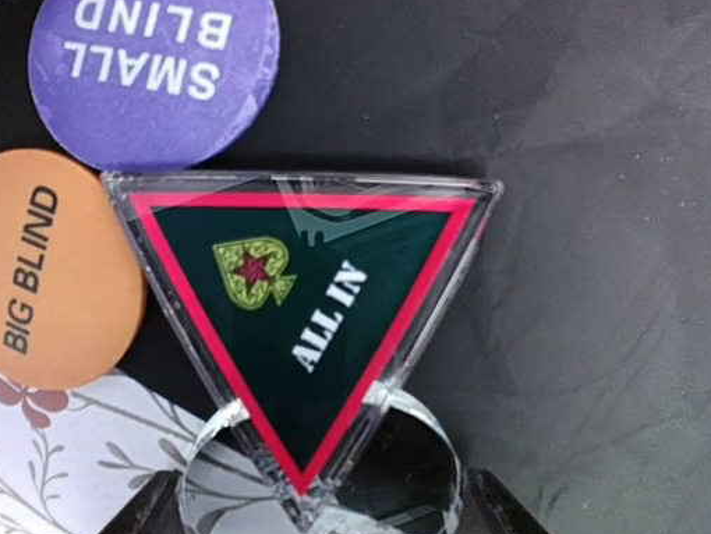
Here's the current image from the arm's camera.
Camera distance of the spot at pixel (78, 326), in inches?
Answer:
around 3.1 in
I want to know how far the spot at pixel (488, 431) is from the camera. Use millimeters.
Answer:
around 99 mm
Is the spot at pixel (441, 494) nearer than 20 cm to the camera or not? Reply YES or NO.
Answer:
YES
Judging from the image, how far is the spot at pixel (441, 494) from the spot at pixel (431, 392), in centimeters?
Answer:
around 2.5 cm
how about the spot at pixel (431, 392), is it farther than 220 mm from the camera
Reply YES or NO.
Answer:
NO
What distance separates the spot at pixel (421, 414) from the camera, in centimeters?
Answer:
around 9.2 cm
